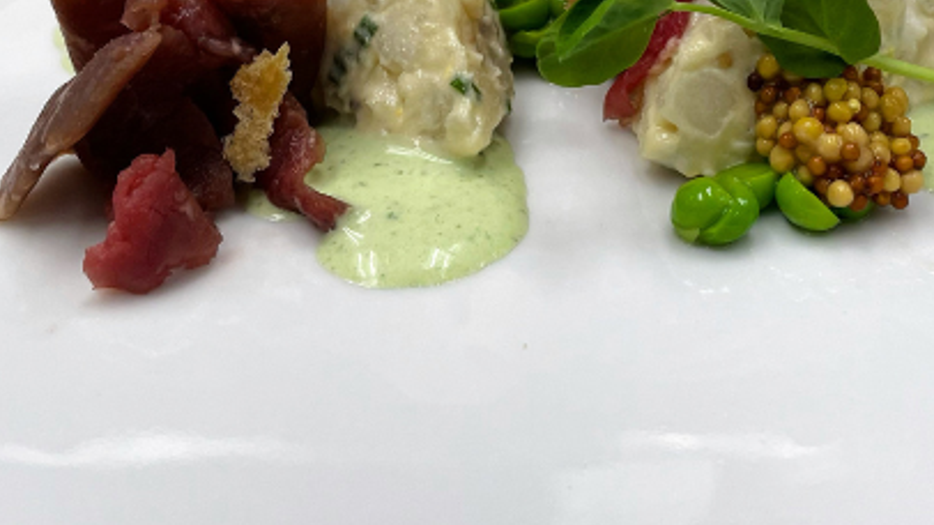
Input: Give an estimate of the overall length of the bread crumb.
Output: 1.5 cm
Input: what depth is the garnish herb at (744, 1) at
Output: 20.6 cm
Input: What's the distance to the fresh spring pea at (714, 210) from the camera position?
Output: 20.6 cm
